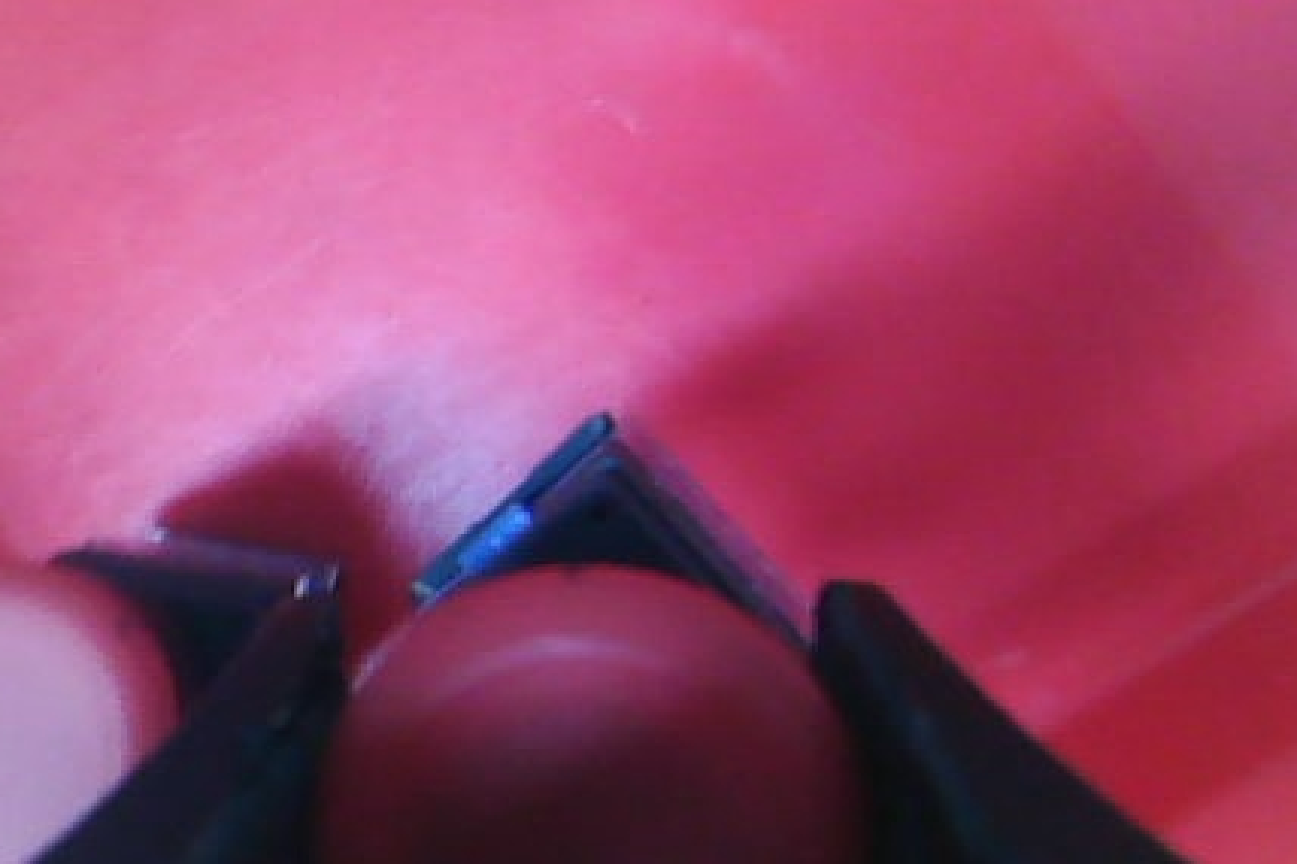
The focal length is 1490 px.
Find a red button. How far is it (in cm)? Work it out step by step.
Position in the image: (598, 807)
Opposite edges: (325, 815), (859, 815)
Span in the image = 859 - 325 = 534 px
Actual span ≈ 3.3 cm
Depth = focal length * actual span / span in the image = 1490 * 3.3 / 534 = 9.2 cm
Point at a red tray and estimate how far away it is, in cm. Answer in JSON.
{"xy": [889, 92], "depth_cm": 23.1}
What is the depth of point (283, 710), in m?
0.094
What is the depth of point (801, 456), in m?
0.227
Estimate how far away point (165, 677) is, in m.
0.163
